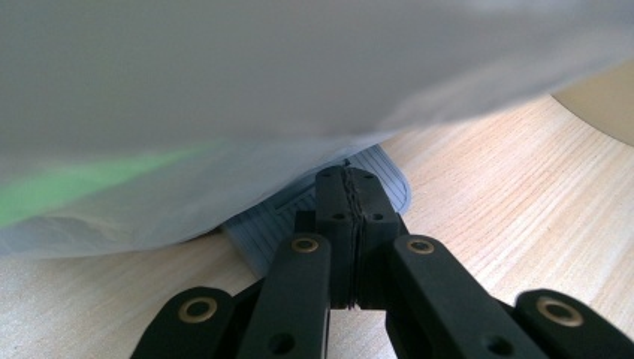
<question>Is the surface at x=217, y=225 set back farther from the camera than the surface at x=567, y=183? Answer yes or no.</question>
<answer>No.</answer>
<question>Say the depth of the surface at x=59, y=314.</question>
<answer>Approximately 0.099 meters.</answer>
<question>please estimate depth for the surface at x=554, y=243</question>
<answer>Approximately 0.152 meters.</answer>
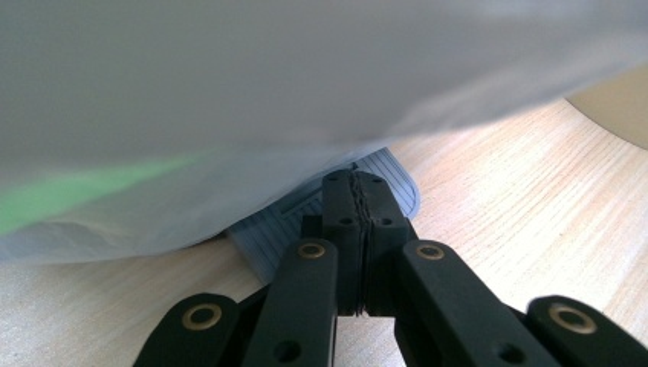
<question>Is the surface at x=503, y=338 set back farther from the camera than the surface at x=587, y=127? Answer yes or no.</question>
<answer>No.</answer>
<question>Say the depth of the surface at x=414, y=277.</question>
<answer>Approximately 0.064 meters.</answer>
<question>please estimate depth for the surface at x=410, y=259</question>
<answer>Approximately 0.069 meters.</answer>
